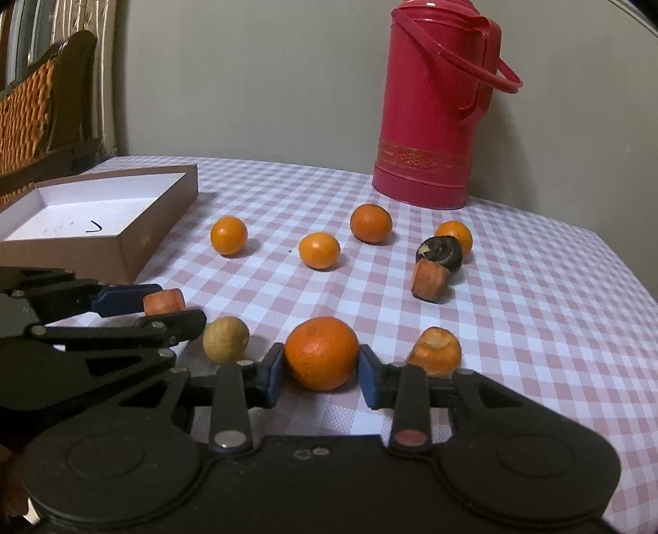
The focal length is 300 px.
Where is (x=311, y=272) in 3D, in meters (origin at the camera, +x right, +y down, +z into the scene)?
(-0.009, -0.004, 0.251)

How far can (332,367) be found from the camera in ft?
0.453

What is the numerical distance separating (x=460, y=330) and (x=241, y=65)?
61.8cm

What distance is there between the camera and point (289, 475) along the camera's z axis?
0.047m

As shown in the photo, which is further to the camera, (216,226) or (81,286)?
(216,226)

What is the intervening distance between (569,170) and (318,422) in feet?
2.016

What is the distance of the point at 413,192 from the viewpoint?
15.75 inches

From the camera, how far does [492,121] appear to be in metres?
0.431

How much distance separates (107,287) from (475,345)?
24.0 centimetres

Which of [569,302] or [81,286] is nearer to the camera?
[81,286]

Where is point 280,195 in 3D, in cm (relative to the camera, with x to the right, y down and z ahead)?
(-5.5, -11.0, 40.1)

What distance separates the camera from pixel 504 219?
40.9 cm

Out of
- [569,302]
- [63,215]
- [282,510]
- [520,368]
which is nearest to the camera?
[282,510]

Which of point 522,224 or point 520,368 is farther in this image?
point 522,224

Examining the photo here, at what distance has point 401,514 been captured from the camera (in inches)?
1.44

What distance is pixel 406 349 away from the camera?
0.185 meters

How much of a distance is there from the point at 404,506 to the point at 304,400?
0.117 m

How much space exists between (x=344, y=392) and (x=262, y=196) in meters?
0.309

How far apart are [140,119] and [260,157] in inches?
15.09

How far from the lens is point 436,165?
374 millimetres

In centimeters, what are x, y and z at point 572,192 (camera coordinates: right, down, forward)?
(49.1, -16.6, 43.3)

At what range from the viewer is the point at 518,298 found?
23.7cm

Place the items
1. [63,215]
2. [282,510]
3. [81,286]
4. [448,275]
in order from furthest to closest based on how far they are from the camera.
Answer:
[63,215] > [448,275] > [81,286] > [282,510]
